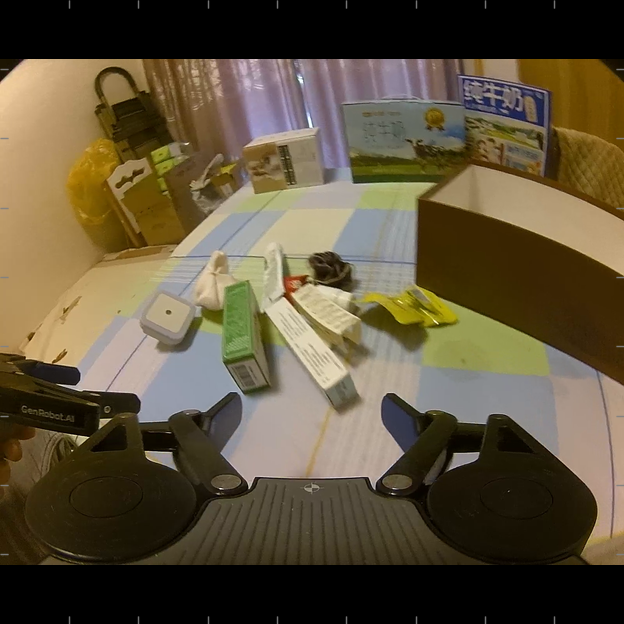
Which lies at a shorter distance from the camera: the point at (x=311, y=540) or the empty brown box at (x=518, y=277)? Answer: point at (x=311, y=540)
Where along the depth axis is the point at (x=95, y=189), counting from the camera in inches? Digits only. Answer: 42.6
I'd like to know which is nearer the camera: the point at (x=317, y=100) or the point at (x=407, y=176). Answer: point at (x=407, y=176)
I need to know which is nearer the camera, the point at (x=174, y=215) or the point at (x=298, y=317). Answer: point at (x=298, y=317)
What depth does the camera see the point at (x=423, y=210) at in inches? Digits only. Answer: 10.7
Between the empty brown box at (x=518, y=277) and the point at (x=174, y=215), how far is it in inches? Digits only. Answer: 50.8
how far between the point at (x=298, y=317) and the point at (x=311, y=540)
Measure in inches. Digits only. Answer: 9.9
